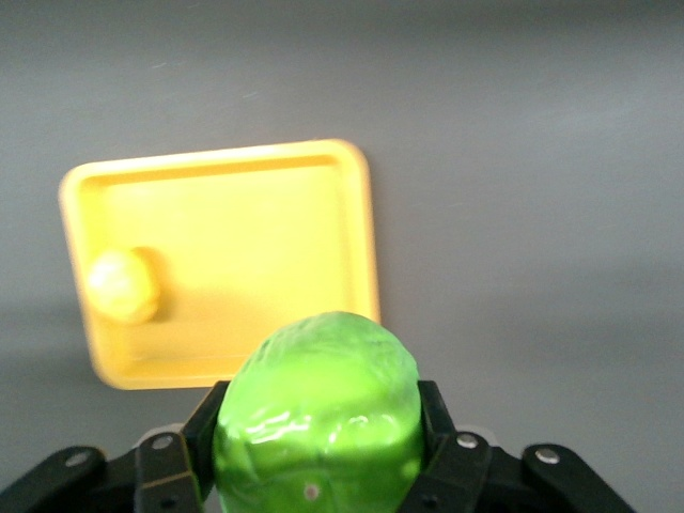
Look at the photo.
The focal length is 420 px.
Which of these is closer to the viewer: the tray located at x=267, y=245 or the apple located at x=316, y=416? The apple.
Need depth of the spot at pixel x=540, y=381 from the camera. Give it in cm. 48.0 centimeters.
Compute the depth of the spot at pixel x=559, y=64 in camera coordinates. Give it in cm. 41.7 centimeters.
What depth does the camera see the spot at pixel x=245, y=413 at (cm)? 11.6 centimeters.
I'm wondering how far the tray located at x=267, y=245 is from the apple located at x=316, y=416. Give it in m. 0.369 meters.
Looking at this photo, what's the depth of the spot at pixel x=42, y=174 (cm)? 47.1 centimeters.
